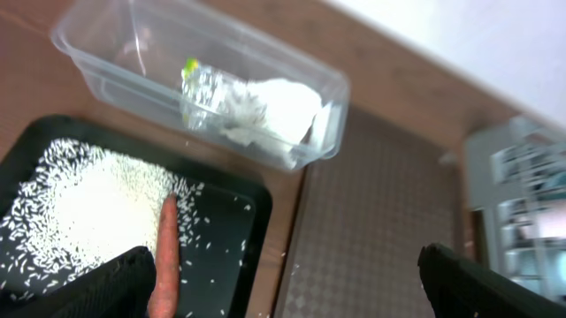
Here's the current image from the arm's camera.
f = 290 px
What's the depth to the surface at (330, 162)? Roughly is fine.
45 cm
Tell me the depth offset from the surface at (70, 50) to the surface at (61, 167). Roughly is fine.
4 cm
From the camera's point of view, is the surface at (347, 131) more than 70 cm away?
no
